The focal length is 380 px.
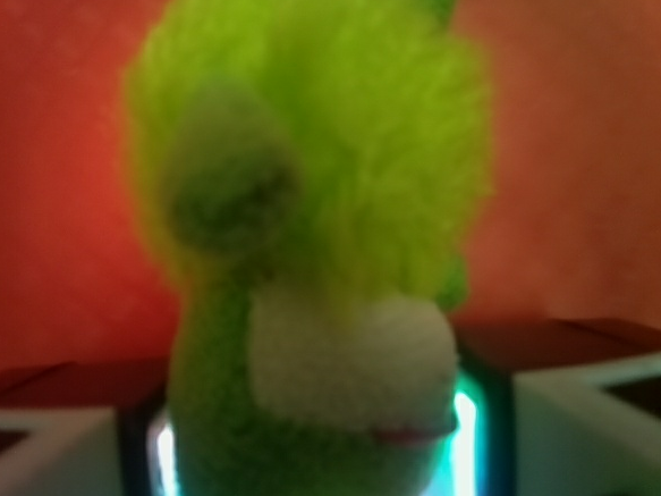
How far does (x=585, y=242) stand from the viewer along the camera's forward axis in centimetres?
6.8

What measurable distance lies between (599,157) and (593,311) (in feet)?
0.094

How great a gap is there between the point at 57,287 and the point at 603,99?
105mm

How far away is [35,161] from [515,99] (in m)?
0.085

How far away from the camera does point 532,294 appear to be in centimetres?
6.8

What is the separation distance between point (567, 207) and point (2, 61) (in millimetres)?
106

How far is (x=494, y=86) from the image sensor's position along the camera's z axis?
6.5 centimetres

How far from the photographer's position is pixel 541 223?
6.7 centimetres

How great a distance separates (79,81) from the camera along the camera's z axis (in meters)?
0.060

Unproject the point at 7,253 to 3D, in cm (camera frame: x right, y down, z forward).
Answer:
(-5.9, 0.1, 6.2)

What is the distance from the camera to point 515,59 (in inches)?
2.53

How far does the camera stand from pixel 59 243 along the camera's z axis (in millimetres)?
63

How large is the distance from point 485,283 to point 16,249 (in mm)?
85

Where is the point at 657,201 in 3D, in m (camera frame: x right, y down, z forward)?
(0.063, -0.009, 0.068)

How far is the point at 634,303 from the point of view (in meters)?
0.070

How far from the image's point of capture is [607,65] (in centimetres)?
6.5

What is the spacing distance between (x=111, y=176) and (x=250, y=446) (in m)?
0.049

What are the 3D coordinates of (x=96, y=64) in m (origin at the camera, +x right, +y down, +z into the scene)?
(-0.040, -0.032, 0.060)
